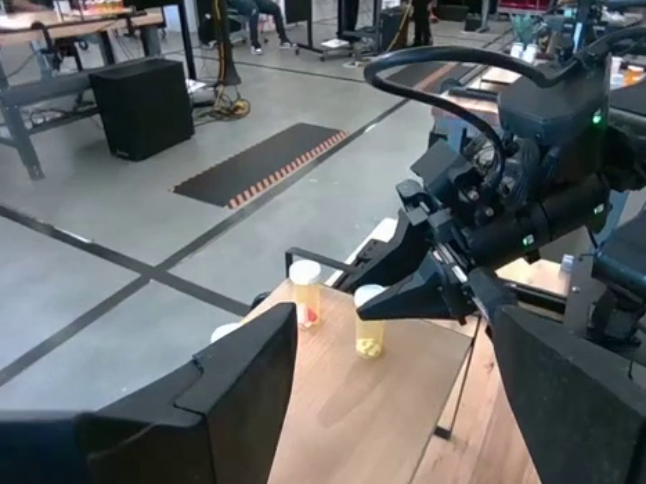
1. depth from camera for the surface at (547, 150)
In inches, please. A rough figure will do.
12
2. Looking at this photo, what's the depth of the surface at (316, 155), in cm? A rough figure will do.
330
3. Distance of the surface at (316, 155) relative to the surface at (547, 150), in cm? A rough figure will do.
306
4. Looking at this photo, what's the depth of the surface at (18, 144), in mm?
3016
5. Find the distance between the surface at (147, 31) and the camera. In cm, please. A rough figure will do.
365
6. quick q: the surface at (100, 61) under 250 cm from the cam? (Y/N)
N
